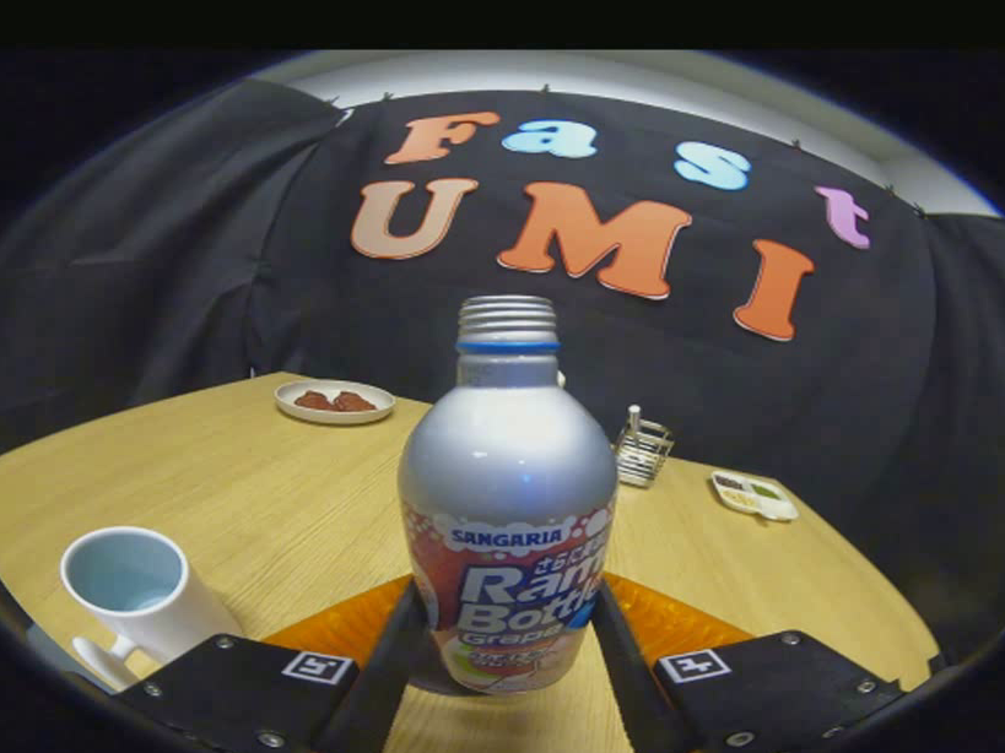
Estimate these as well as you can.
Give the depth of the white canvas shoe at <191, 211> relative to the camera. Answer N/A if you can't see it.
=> N/A
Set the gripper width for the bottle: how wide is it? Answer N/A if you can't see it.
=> roughly 6.0 cm
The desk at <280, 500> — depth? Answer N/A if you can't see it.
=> It's about 33.1 cm away.
